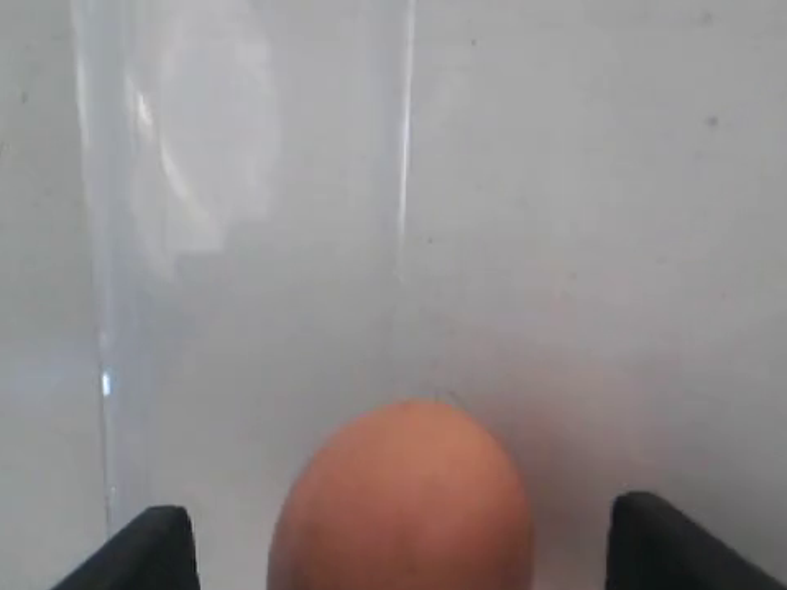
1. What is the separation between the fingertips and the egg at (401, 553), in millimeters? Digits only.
9
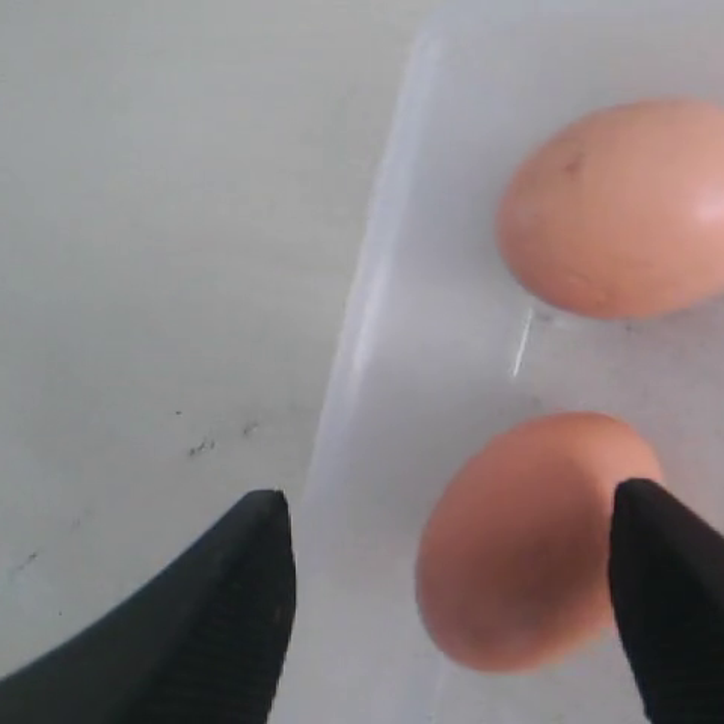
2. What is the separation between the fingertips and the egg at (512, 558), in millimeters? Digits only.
24
